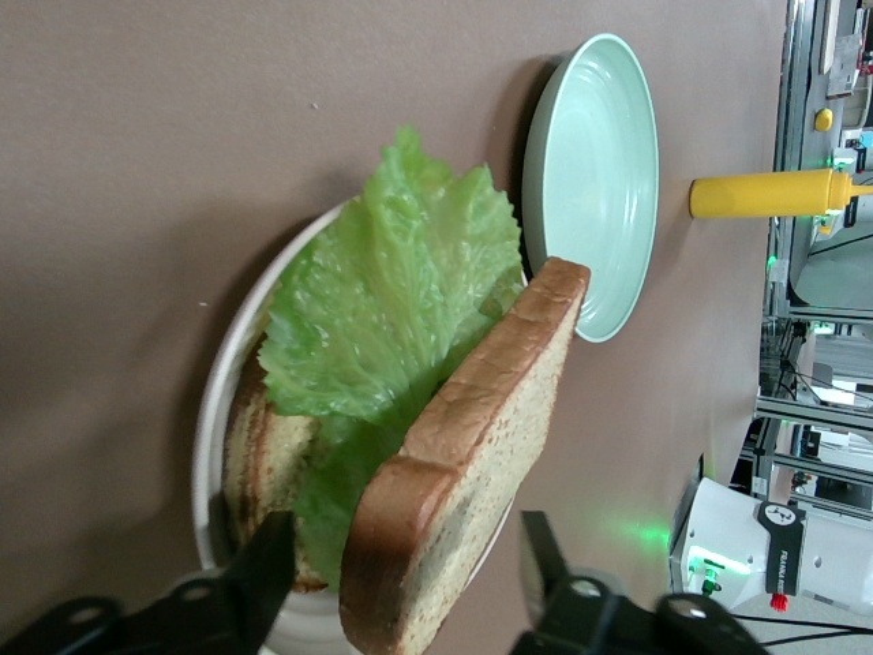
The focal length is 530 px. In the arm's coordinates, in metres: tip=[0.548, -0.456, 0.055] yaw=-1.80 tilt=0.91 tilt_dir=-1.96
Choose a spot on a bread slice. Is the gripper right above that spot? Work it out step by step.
Bread slice: at (431, 505)
Spot straight below the gripper: (351, 507)
Error right in the picture ≈ -0.009 m (as if seen from straight overhead; perspective puts the point's pixel right of the landing spot)
Error up in the picture ≈ 0.021 m
Picture right, in the arm's axes = (cos(yaw), sin(yaw)) = (cos(-1.80), sin(-1.80)) = (-0.227, -0.974)
Picture up, in the arm's axes = (-sin(yaw), cos(yaw)) = (0.974, -0.227)
Move = error right × picture right + error up × picture up = -0.009 × (-0.227, -0.974) + 0.021 × (0.974, -0.227) = (0.022, 0.004) m
New position = tip + move = (0.548, -0.456) + (0.022, 0.004) = (0.570, -0.452) m
Distance to move = √(0.022² + 0.004²) = 0.022 m
Lined up (within 0.02 m)? 0.022 ≥ 0.02, so no
